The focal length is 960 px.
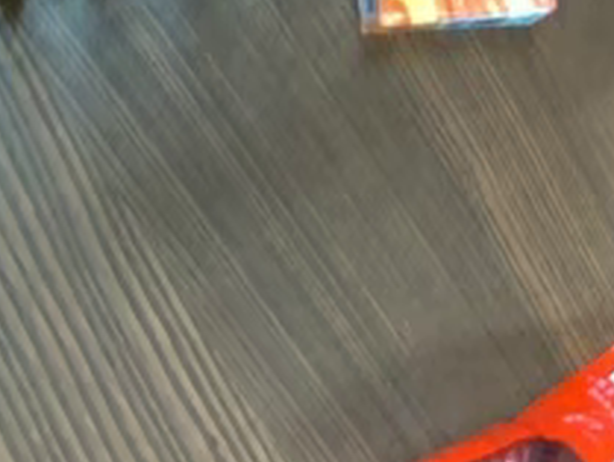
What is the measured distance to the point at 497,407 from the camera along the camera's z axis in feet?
1.272

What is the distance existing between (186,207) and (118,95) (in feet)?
0.159

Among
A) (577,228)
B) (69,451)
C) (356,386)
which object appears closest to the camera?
(69,451)

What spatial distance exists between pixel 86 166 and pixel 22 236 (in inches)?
1.37

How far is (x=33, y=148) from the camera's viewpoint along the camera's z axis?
1.139 ft

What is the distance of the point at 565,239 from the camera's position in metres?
0.398

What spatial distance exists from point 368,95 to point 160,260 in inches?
4.12

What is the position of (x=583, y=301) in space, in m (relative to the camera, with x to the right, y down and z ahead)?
(0.115, 0.030, 0.399)

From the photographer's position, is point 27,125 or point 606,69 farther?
point 606,69

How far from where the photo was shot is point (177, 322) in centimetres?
35.8

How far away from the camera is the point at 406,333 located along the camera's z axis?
0.379m

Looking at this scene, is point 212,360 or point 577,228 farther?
point 577,228

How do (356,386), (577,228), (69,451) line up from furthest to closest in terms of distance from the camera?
(577,228) > (356,386) > (69,451)

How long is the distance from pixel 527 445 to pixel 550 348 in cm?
5.3

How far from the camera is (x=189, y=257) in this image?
0.360 meters

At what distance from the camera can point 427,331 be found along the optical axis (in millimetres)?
382

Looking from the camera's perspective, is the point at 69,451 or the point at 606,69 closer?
the point at 69,451

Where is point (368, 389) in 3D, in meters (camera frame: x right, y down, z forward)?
(0.024, 0.063, 0.375)

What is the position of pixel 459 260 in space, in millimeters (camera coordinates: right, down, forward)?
(61, 12, 386)

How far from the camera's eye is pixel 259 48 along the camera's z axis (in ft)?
1.212

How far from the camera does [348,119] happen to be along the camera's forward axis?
377mm

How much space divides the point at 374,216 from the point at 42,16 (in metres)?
0.146

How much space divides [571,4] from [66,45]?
207 mm
